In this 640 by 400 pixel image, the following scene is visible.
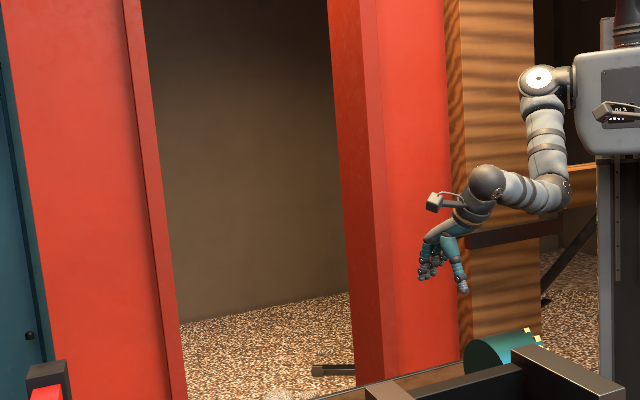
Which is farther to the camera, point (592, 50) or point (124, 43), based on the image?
point (592, 50)

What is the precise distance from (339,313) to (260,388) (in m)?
0.842

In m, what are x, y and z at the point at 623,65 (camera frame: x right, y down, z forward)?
(0.623, -0.276, 1.176)

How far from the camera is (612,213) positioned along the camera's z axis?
138.3 cm

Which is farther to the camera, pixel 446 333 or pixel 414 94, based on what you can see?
pixel 446 333

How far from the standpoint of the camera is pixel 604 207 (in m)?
1.389

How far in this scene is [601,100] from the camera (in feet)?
3.958

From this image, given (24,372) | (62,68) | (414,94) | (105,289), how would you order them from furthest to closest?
(24,372), (414,94), (105,289), (62,68)

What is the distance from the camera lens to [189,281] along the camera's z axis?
298.5 centimetres

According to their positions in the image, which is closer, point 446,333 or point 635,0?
point 635,0

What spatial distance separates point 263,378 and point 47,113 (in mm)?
1379

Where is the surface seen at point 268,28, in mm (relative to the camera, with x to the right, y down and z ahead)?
(-269, -895, 2992)

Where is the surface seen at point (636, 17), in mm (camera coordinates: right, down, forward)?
(651, -376, 1180)

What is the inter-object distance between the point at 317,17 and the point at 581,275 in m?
2.072

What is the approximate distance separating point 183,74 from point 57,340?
5.749ft

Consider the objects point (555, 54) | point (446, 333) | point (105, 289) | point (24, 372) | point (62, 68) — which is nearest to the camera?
point (62, 68)

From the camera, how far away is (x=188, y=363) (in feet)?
8.184

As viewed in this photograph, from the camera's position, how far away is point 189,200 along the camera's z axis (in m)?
2.941

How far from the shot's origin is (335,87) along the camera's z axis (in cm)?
177.8

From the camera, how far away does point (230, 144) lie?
9.796 ft

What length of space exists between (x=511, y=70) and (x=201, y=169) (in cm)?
172.8

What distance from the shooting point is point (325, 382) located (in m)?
2.212

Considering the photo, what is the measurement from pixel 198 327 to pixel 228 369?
58.5 centimetres
